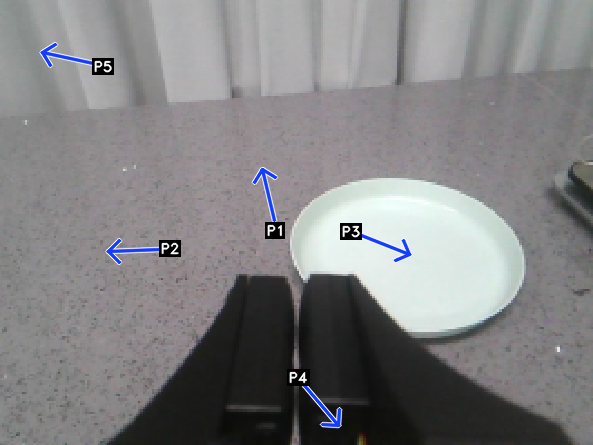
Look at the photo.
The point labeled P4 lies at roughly 3.0 inches from the camera.
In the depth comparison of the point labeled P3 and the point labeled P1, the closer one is the point labeled P3.
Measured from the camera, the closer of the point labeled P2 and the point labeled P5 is the point labeled P2.
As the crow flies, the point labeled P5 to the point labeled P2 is 15.7 inches.
